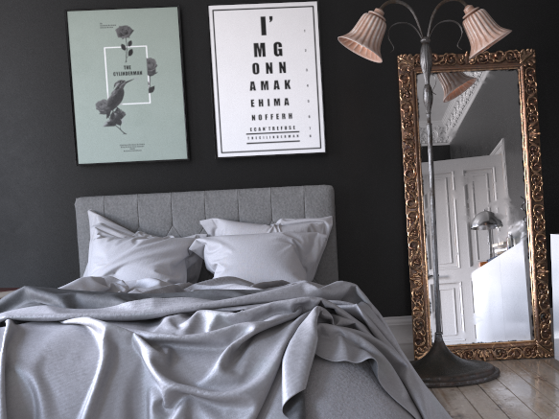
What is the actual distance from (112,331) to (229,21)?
320cm

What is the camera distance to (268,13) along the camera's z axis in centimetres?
610

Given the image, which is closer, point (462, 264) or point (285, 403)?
point (285, 403)

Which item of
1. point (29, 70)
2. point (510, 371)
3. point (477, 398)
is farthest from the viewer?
point (29, 70)

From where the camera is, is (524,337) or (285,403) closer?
(285,403)

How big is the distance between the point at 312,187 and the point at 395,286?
3.08ft

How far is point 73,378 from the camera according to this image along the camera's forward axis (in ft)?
11.2

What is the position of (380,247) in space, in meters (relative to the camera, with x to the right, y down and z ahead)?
(0.73, 0.28, 6.09)

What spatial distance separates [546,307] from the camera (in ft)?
19.2

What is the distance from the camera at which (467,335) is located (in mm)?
5858

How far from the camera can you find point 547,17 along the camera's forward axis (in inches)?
238

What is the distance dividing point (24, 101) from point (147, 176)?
99 centimetres

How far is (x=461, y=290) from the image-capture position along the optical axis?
589cm

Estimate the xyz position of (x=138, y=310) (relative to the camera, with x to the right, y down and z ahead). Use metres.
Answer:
(-0.63, 0.45, 3.87)

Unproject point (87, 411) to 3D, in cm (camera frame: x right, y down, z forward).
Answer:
(-73, 77, 328)

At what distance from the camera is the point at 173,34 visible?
612 cm

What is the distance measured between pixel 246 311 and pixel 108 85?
3.06 meters

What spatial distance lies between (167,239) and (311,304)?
2205 millimetres

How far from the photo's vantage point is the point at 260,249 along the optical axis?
17.8 feet

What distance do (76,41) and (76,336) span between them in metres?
3.11

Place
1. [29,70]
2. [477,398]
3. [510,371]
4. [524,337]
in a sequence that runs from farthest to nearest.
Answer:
[29,70], [524,337], [510,371], [477,398]

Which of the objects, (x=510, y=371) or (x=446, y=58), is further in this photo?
(x=446, y=58)

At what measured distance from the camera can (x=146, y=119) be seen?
613 cm
